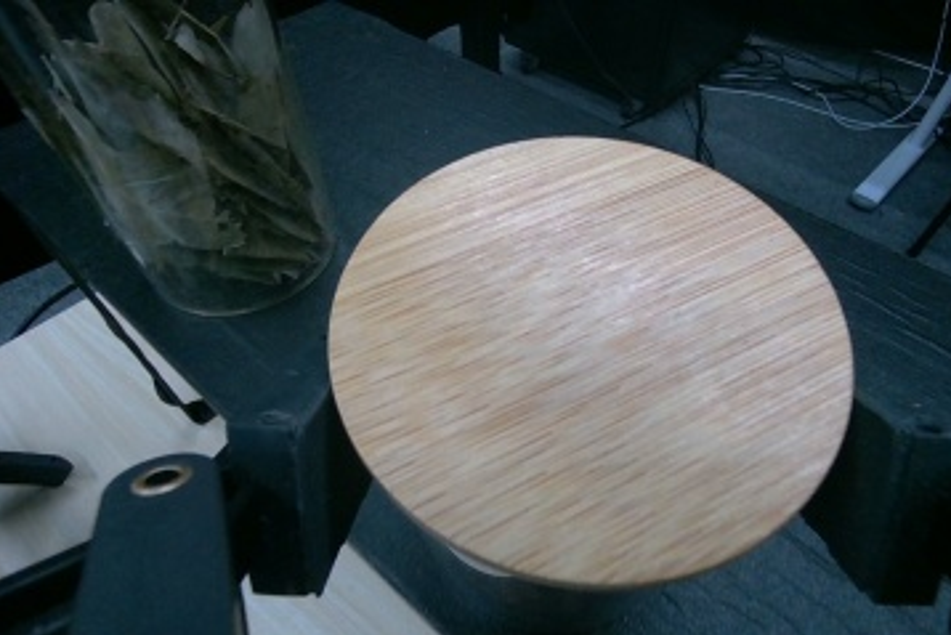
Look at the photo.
(1) Tell me if the round wooden lid is wider than 0.09 m.
A. No
B. Yes
Solution: A.
